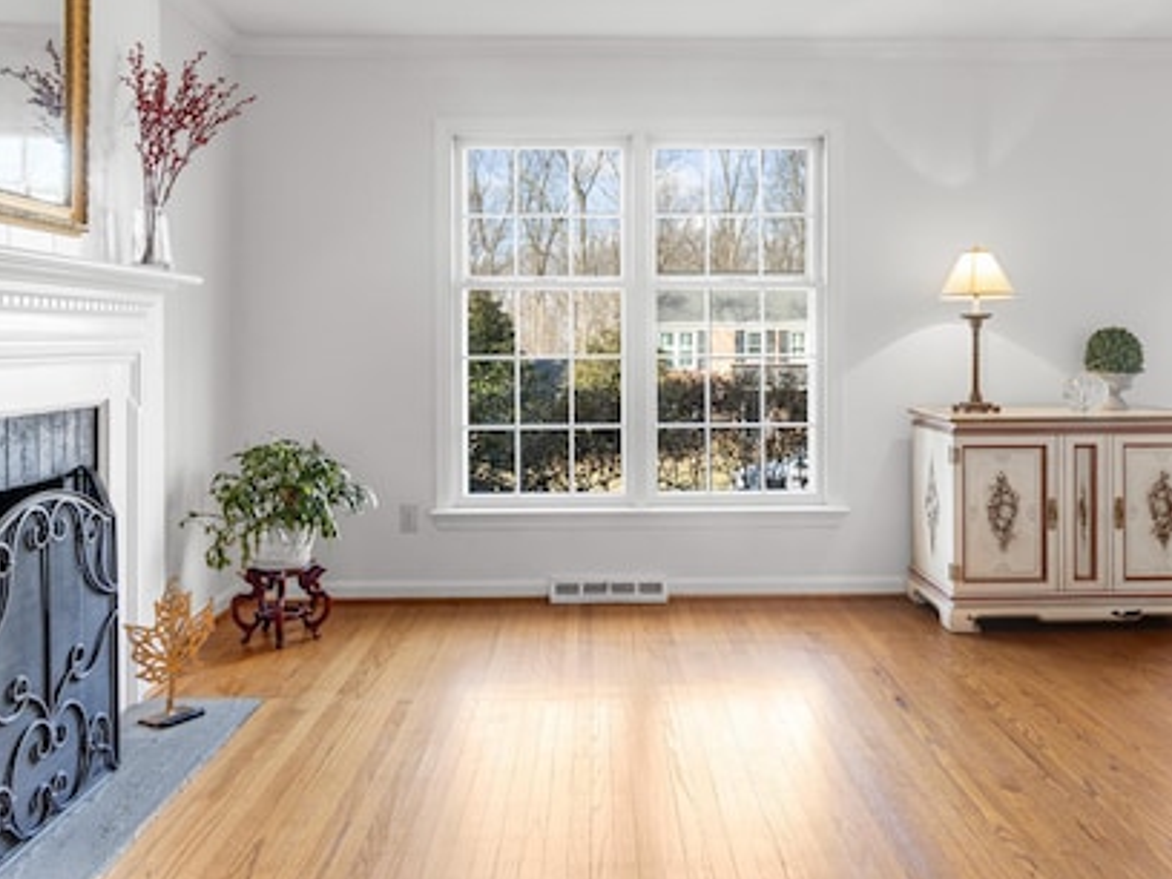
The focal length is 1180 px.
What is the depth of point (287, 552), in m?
4.555
